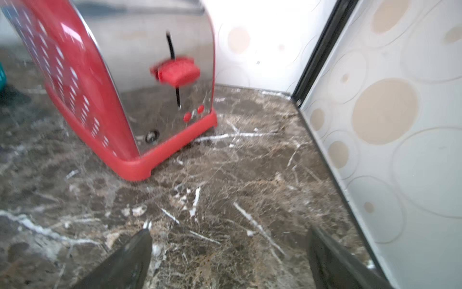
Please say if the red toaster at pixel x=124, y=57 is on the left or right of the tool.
left
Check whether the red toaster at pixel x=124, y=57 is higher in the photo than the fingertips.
yes
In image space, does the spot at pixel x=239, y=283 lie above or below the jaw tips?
below
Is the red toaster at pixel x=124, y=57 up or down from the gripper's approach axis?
up
